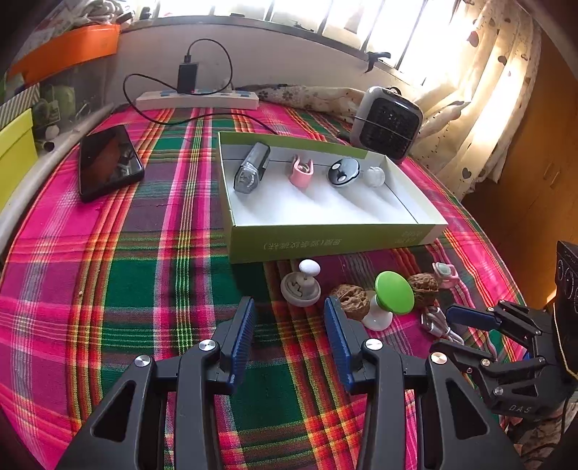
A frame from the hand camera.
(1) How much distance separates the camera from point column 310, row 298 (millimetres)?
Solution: 134 mm.
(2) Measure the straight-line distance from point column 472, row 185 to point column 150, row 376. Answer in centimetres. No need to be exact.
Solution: 115 cm.
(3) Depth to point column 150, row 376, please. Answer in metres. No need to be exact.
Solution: 0.06 m.
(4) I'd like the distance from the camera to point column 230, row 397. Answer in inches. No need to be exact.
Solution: 4 in.
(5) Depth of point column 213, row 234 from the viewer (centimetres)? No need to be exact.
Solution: 16 cm.
